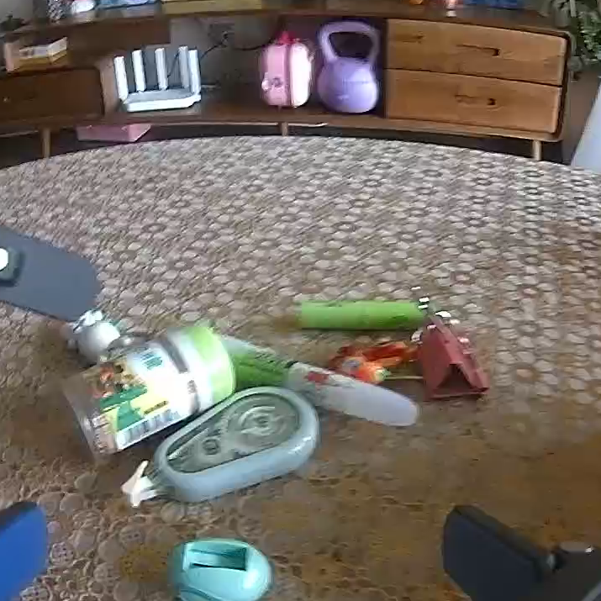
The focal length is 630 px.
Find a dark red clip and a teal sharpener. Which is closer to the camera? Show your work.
Dark red clip: pixel (451, 366), depth ≈ 30.5 cm
Teal sharpener: pixel (220, 576), depth ≈ 22.5 cm
Comparison: 22.5 < 30.5
Closer to the camera: teal sharpener
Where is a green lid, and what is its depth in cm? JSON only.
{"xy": [210, 364], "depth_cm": 29.7}
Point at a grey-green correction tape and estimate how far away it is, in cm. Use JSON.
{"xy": [241, 445], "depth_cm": 28.6}
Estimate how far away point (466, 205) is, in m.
0.497
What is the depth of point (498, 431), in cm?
29.9
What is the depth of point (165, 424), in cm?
29.2
